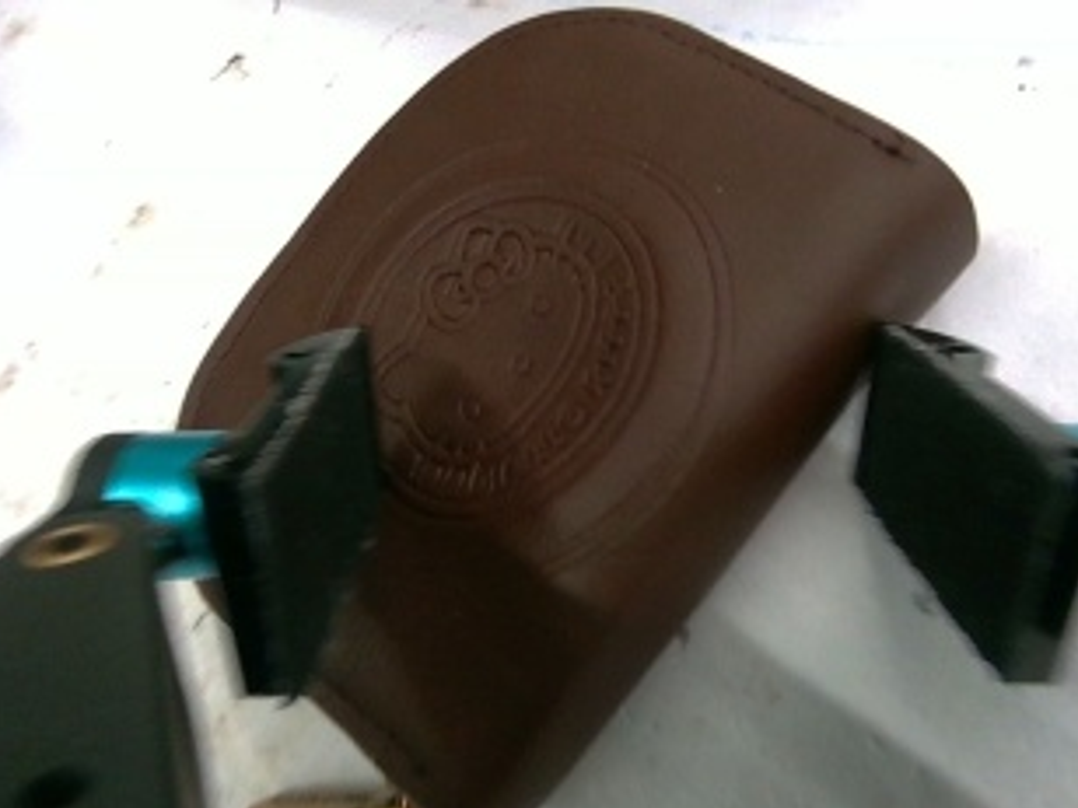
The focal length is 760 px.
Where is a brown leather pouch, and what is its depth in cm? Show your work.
Pixel: (624, 232)
Edge pixels: (347, 609), (770, 70)
Size in pixels = √((770 - 347)² + (609 - 70)²) = 685 px
True size ≈ 9.2 cm
Depth = focal length · true size / size in pixels = 760 · 9.2 / 685 = 10.2 cm
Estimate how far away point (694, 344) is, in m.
0.091
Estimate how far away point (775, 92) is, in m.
0.102
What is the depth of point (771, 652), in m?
0.100
